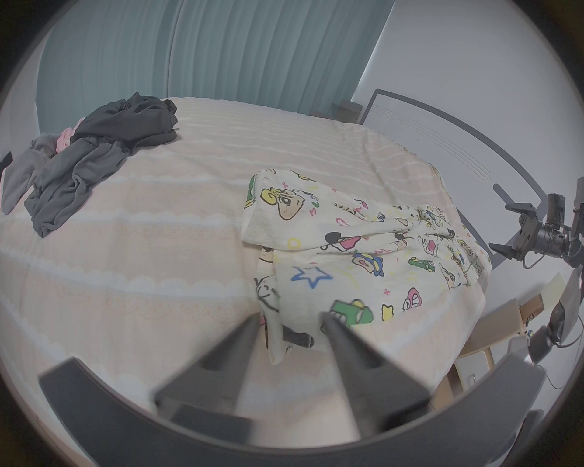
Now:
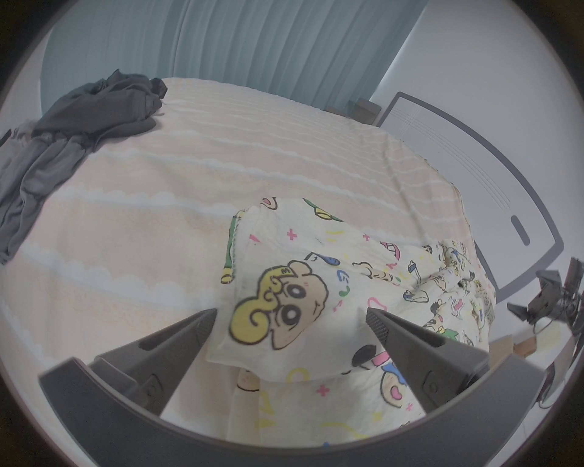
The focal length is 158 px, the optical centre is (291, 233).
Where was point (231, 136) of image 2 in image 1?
[237, 142]
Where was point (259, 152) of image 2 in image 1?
[259, 151]
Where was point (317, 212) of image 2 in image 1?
[299, 176]
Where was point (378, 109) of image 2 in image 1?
[360, 108]
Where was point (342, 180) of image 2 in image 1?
[322, 166]
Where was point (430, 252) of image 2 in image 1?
[399, 209]
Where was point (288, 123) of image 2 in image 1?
[278, 129]
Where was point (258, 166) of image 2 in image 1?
[260, 159]
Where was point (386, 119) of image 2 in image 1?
[368, 116]
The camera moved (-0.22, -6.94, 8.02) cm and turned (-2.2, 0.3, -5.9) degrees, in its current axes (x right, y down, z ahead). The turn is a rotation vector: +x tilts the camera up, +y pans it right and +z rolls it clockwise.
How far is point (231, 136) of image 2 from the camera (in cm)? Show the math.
Same point in image 1: (237, 142)
Lens distortion: too large to triangulate
Depth ≈ 23.1 cm
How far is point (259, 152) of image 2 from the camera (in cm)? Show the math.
Same point in image 1: (259, 151)
Lens distortion: too large to triangulate
Depth ≈ 22.1 cm
